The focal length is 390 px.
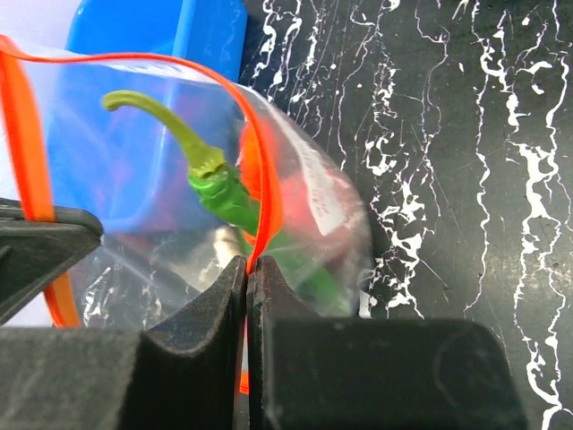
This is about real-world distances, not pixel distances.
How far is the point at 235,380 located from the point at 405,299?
0.268 meters

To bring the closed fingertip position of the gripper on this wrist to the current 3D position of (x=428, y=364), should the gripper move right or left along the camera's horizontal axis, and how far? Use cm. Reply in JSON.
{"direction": "right", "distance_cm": 2.6}

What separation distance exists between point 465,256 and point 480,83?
156mm

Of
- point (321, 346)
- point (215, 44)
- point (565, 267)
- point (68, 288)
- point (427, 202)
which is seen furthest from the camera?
point (215, 44)

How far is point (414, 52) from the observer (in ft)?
1.300

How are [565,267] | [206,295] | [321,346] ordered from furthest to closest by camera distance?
1. [565,267]
2. [206,295]
3. [321,346]

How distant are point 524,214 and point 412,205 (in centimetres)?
8.7

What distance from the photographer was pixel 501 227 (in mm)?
314

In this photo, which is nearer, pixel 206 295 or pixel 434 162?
pixel 206 295

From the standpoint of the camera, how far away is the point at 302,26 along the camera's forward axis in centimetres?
49.6

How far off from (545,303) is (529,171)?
10.2 centimetres

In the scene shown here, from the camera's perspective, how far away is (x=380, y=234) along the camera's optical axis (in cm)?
36.7

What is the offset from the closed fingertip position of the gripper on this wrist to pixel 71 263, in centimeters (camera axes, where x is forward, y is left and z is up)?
(2.1, 8.2, -0.3)

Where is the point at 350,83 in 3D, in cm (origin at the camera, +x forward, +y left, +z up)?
(43.0, -7.0, 14.4)

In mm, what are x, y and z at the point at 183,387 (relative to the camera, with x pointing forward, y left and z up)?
(48, 13, -22)

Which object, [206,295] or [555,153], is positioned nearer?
[206,295]

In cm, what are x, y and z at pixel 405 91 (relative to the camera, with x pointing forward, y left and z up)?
(39.1, -11.7, 12.2)

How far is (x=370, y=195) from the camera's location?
384 mm

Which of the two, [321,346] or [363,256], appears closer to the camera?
[321,346]

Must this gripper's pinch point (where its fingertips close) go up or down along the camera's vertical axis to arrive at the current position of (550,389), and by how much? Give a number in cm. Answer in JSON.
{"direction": "down", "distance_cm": 10.2}

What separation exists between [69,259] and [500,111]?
343mm

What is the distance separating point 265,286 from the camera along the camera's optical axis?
0.367 ft

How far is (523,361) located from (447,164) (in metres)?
0.167

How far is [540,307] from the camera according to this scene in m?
0.286

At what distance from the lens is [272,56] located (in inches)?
20.11

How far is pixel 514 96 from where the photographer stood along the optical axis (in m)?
0.333

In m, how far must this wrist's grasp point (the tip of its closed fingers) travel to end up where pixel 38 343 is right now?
0.117
